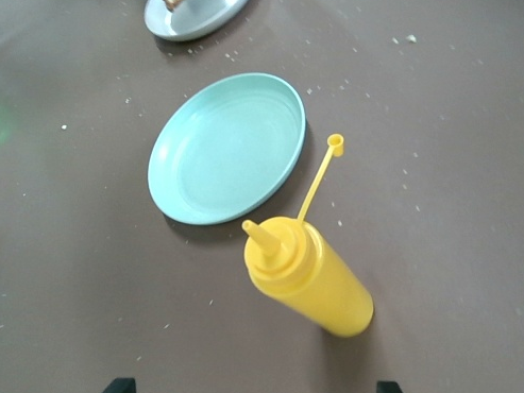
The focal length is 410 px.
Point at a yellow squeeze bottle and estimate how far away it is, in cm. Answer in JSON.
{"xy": [296, 268], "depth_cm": 21.7}
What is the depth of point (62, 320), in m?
0.478
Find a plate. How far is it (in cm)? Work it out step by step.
Location: (226, 149)
Edges: (164, 212), (290, 86)
Size in pixels = sqrt((290 - 164)^2 + (212 - 86)^2) = 178 px
Actual size ≈ 19.6 cm
Distance from the camera = focal length * actual size / size in pixels = 410 * 19.6 / 178 = 45.1 cm
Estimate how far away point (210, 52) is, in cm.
57.9
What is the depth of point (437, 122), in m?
0.390
